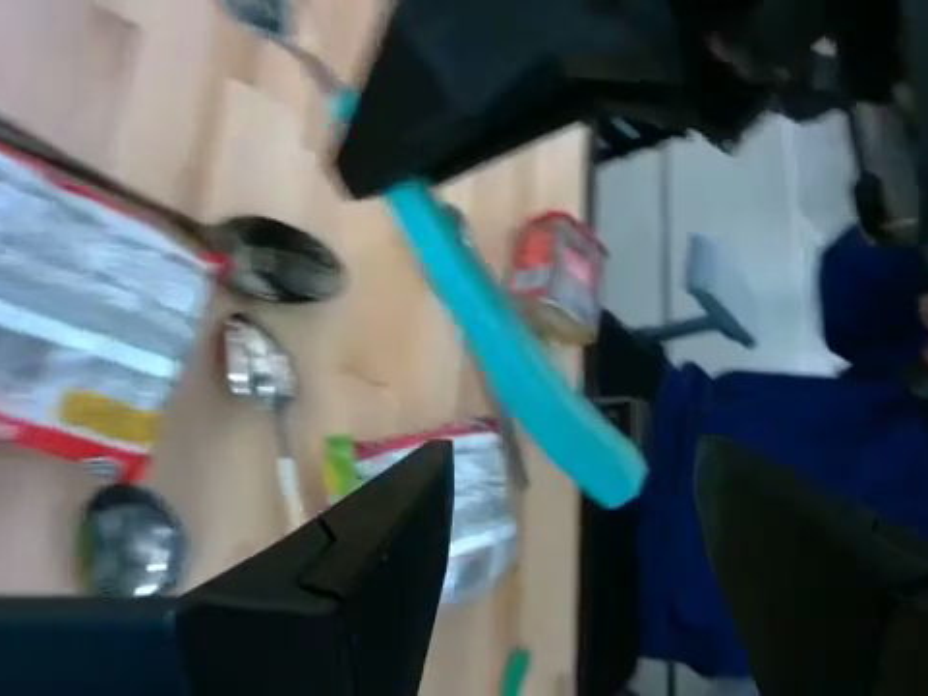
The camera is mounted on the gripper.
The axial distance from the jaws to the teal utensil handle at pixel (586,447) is 0.8 inches.
